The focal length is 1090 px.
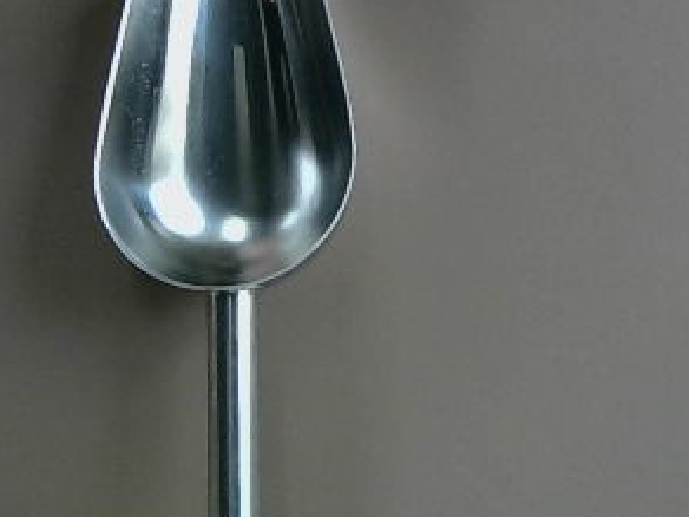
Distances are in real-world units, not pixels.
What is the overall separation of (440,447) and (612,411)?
0.227 ft

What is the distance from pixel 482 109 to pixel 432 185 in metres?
0.036

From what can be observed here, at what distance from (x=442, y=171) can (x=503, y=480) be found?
124 millimetres

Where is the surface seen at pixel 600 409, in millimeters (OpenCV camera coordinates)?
(100, 59, 427)

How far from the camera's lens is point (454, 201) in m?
0.431

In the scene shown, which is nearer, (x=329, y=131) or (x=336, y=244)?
(x=329, y=131)

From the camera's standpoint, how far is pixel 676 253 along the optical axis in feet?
1.375

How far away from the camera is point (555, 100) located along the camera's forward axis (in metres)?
0.423

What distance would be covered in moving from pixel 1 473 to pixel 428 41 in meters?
0.247

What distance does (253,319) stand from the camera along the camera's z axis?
40.5 centimetres

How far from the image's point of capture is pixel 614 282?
1.389ft

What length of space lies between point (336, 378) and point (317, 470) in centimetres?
3.7

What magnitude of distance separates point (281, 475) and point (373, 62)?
0.169 metres

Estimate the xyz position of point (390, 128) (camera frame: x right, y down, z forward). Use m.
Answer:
(0.018, -0.052, 0.433)

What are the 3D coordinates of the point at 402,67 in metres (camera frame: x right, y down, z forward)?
(0.023, -0.076, 0.432)

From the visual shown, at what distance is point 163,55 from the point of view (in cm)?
42.2

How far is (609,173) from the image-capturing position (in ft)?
1.382

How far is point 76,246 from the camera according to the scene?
456mm

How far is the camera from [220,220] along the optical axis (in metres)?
0.421

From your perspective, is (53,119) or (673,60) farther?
(53,119)
